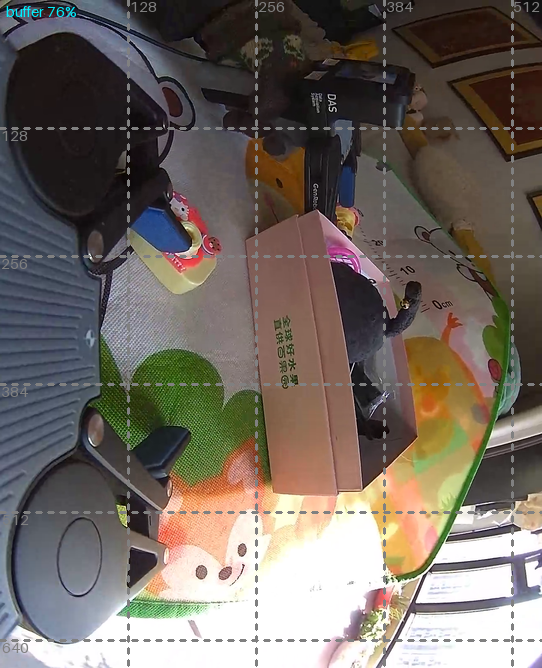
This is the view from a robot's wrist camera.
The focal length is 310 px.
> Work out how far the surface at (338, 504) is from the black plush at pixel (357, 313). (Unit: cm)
18.7
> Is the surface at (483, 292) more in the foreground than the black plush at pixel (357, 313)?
no
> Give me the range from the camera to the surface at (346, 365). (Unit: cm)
18.2
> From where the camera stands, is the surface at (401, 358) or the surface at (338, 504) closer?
surface at (338, 504)
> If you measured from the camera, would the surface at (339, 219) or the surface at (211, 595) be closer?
surface at (211, 595)
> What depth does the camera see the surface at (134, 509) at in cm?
7.9
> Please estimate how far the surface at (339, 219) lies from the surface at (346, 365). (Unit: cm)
26.7
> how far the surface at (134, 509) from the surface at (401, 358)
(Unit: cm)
32.7
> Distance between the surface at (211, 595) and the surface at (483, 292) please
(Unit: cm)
69.3
